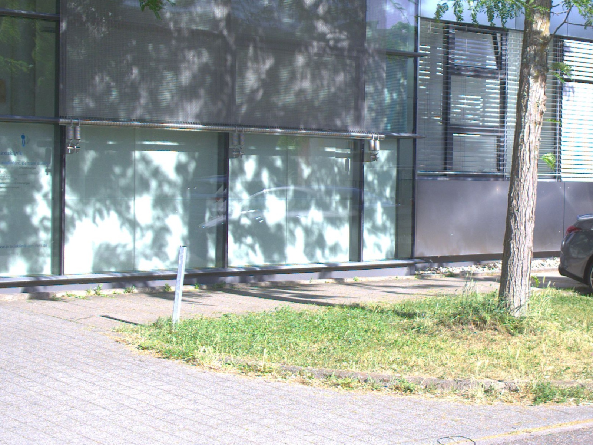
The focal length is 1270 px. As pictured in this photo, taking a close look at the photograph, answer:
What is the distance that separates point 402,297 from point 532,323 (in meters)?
3.36

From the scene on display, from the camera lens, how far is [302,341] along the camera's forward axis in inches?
430

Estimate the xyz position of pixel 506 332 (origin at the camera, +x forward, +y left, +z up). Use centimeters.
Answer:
(1153, -191, -99)

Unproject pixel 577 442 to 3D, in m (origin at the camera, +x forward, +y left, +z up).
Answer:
(8.26, -1.83, -1.42)

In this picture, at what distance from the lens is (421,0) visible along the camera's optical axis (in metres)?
19.5

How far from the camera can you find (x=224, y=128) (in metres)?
14.6

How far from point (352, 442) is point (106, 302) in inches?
229

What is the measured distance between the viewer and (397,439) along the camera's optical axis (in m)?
8.09

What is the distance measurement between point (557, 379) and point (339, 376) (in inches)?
68.1

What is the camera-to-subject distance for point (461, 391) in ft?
31.0

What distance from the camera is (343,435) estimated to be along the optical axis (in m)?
8.10

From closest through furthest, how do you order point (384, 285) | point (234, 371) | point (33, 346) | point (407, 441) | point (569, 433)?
point (407, 441) → point (569, 433) → point (234, 371) → point (33, 346) → point (384, 285)

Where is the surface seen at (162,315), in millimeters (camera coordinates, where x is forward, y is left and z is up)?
(12489, 1313, -902)

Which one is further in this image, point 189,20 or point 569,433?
point 189,20

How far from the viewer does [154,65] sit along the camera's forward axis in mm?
13950

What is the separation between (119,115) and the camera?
13.8 m

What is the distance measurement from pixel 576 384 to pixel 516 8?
10.9 ft

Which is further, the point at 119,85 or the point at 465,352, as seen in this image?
the point at 119,85

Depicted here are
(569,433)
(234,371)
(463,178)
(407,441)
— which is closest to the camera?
(407,441)

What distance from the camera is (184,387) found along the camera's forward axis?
30.3ft

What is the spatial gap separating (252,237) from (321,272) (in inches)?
41.5

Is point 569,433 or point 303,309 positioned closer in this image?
point 569,433

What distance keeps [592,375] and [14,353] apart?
461 centimetres
